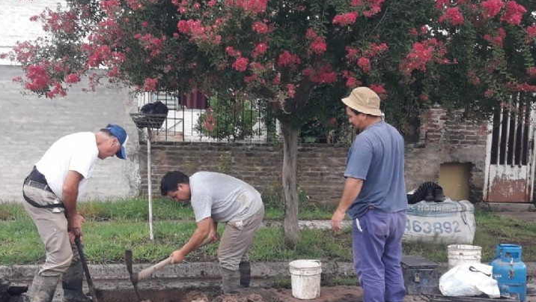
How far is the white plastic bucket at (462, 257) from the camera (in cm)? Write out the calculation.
Endpoints: (447, 256), (481, 256)
Actual size ≈ 36.5 cm
Size in pixels = 481 - 447 = 34 px
Focal length ≈ 600 px
Depth = focal length * actual size / size in pixels = 600 * 36.5 / 34 = 644.1 cm
